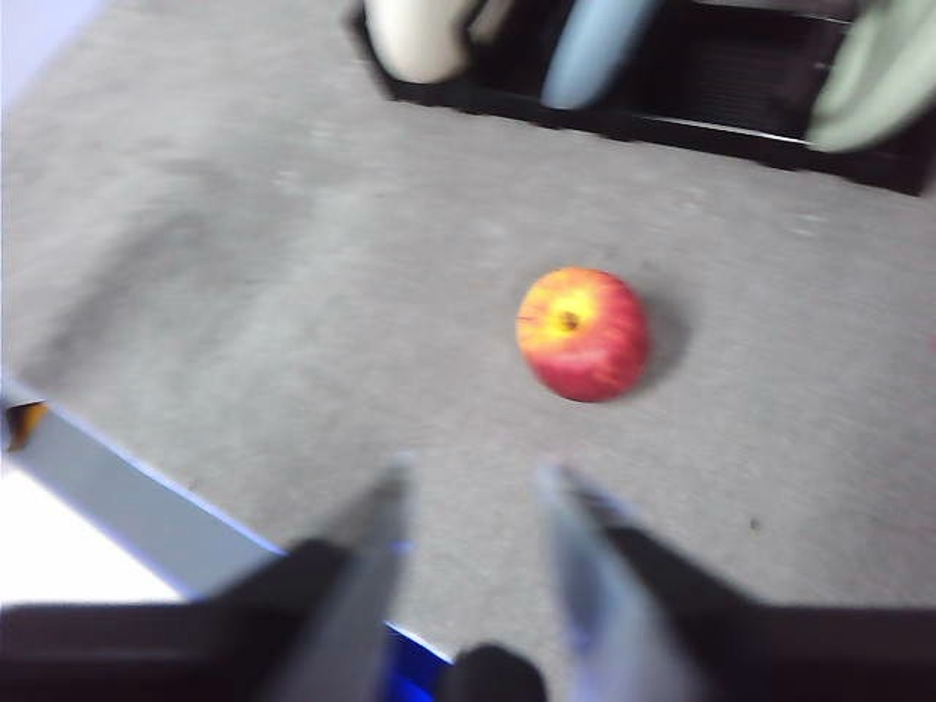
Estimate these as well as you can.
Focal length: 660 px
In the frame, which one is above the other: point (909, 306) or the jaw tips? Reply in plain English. In the frame, point (909, 306) is above the jaw tips.
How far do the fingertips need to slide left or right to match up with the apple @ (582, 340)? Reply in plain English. The lateral move that lines the hand up with the apple @ (582, 340) is 5.3 cm to the right.
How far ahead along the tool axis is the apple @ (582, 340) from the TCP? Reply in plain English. The forward offset of the apple @ (582, 340) from the gripper's fingertips along the approach axis is 19.9 cm.
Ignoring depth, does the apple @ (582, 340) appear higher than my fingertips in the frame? Yes.
